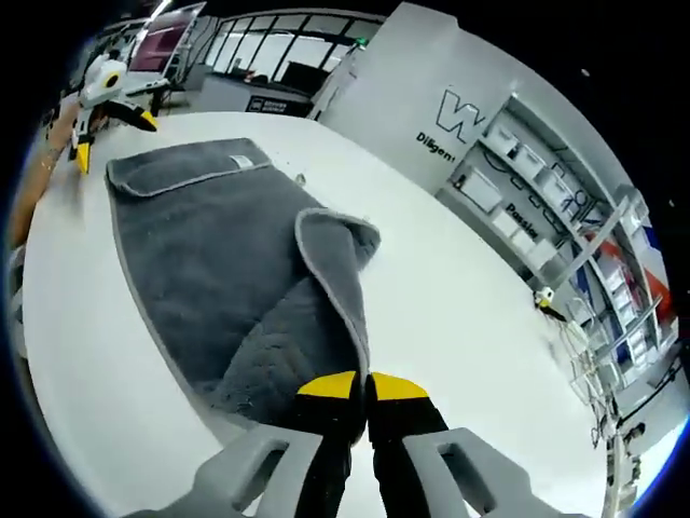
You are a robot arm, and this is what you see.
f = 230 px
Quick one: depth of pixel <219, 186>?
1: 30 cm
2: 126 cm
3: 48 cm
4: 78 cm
1
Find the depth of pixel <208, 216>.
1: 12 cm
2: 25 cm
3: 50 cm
2
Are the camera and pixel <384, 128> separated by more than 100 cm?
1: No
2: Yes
2
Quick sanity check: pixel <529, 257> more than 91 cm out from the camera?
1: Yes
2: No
1
